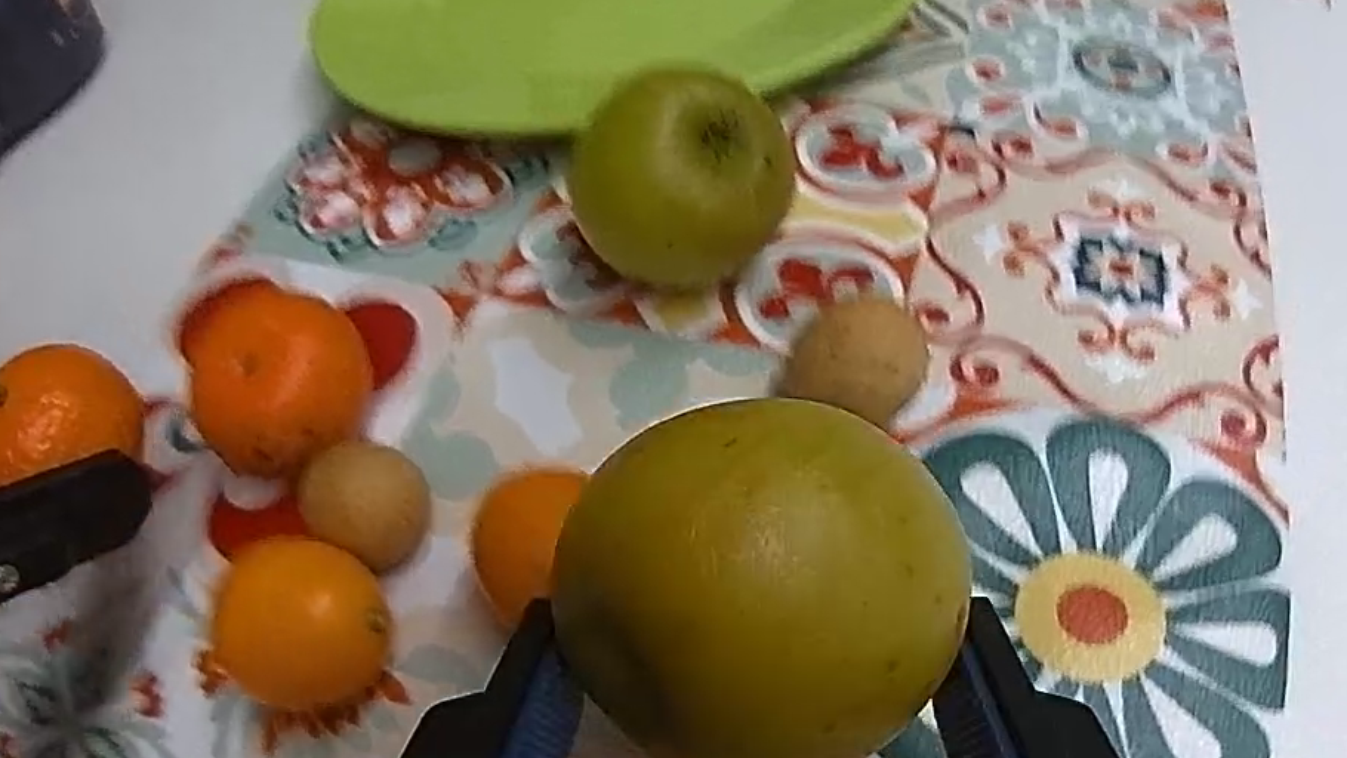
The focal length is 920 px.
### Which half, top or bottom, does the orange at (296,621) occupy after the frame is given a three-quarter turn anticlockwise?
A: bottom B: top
B: top

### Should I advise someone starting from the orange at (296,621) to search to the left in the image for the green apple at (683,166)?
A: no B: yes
A: no

